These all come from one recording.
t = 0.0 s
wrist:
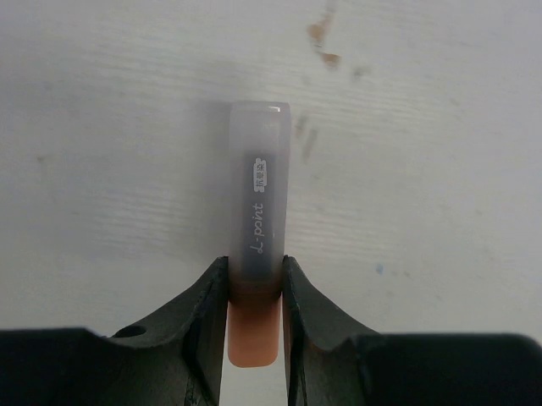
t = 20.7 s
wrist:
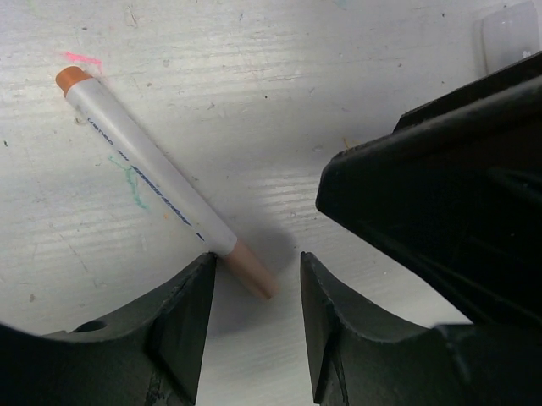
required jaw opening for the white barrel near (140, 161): 14 mm.
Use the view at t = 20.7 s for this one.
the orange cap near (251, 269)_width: 13 mm.
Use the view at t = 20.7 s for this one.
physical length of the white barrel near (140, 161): 128 mm.
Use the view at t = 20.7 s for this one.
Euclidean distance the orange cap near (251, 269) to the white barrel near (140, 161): 67 mm.
